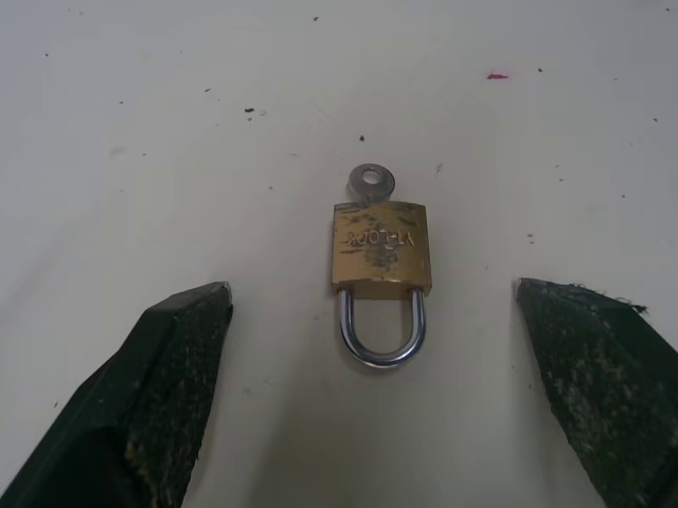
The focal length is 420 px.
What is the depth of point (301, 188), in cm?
12.4
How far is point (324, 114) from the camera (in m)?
0.138
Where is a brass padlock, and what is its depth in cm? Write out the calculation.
Position in the image: (379, 243)
Endpoints: (332, 266), (429, 266)
Size in pixels = 429 - 332 = 97 px
True size ~ 2.3 cm
Depth = focal length * true size / size in pixels = 420 * 2.3 / 97 = 10.0 cm
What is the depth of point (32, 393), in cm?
9.8
